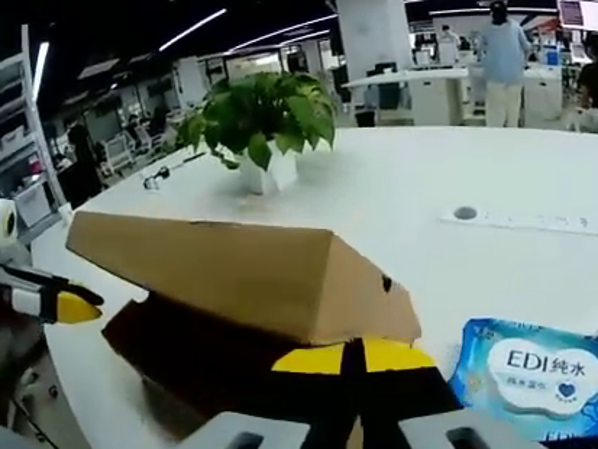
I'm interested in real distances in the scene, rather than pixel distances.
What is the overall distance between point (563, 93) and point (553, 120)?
11.00 inches

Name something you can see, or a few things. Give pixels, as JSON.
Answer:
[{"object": "shoe box", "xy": [236, 297]}]

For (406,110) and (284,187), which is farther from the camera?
(406,110)

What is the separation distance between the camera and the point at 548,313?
242 mm

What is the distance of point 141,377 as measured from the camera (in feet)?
1.059

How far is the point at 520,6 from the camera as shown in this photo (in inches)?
126.41

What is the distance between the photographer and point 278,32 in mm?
5230

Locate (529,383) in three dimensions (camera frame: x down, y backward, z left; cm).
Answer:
(13.0, -16.4, -17.0)

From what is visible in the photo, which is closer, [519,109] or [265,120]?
[265,120]

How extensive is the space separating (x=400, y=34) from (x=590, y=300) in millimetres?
5194

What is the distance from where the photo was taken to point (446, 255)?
38.5 centimetres

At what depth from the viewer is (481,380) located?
0.186 m

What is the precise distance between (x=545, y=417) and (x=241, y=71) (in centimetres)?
648.3

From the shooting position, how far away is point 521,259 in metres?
0.324

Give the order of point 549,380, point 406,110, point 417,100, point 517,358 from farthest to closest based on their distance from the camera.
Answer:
point 406,110 > point 417,100 > point 517,358 > point 549,380

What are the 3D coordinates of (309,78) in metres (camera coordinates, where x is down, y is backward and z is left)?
(-0.332, -0.646, -0.014)

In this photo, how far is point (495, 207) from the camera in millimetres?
444

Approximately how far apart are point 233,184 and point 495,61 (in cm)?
221.6
